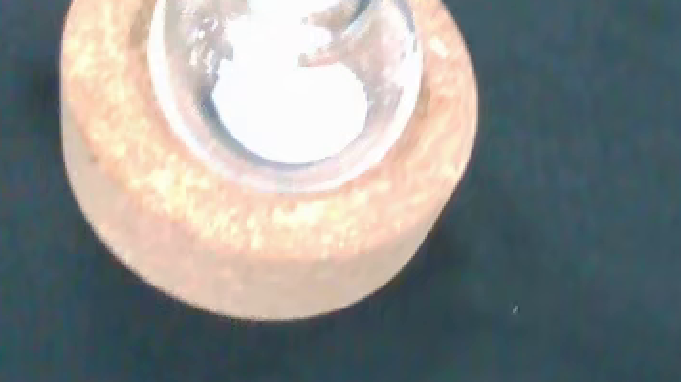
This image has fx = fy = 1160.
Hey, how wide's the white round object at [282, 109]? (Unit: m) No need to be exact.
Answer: 0.03 m
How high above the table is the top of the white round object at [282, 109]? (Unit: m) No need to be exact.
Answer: 0.04 m
